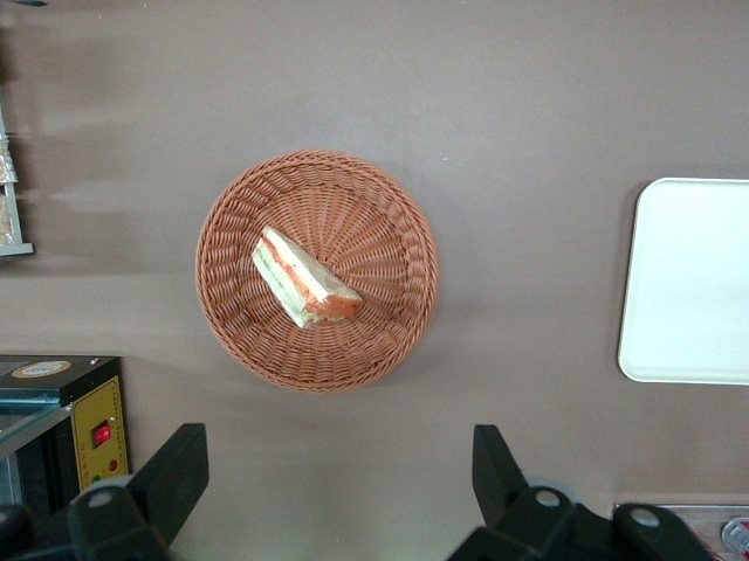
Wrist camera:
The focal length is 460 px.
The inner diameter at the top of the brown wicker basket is 27 cm.
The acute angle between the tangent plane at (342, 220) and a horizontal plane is 4°.
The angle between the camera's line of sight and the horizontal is 81°.
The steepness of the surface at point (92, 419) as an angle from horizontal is 90°.
